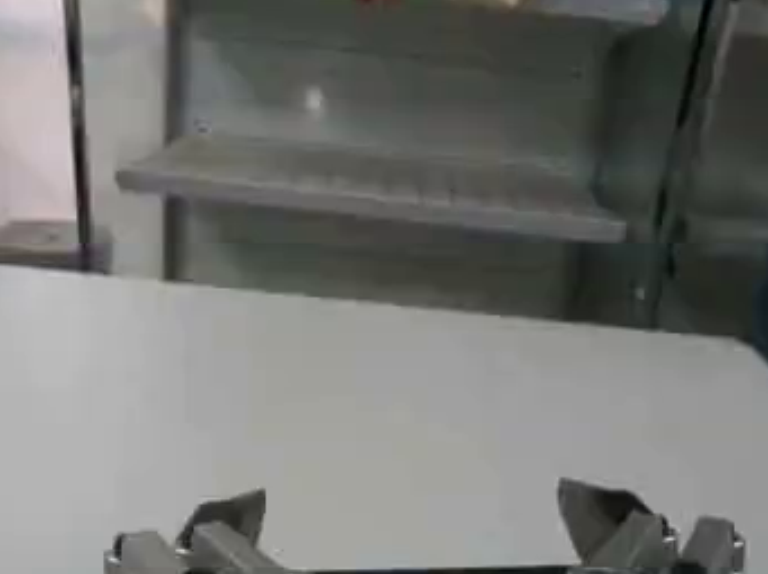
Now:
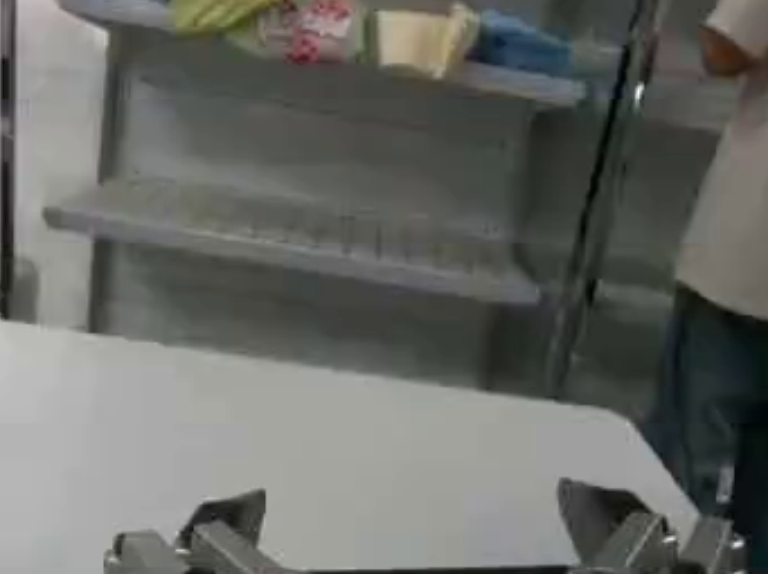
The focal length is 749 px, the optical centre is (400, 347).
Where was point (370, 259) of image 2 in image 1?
[444, 204]
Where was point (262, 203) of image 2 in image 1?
[330, 154]
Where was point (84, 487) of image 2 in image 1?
[199, 435]
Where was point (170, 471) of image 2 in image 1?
[282, 417]
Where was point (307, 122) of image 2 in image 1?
[371, 67]
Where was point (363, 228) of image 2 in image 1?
[435, 173]
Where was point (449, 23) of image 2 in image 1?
out of view
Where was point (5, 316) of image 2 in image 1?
[88, 280]
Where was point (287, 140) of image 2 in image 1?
[351, 87]
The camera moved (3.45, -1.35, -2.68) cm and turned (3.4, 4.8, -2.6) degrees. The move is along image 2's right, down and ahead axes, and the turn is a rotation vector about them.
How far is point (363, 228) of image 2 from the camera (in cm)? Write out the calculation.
Match in image 1: (435, 173)
Lens distortion: small
Corrected for the turn = (435, 173) rotated by (-3.4, -4.8, 2.6) degrees = (379, 220)
Parallax in x = 379 - 363 = 16 px
Pixels from centre = 379 - 400 = -21 px
Depth = (focal length * move right - pixels from centre * move ahead) / parallax = (749 * 3.45 - (-21) * (-2.68)) / 16 = (2584.05 - 56.28) / 16 = 2527.77 / 16 = 158.0 cm
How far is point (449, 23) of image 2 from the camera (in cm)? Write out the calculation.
Match in image 1: out of view, so can't triangulate
Estimated depth ~ 122.6 cm
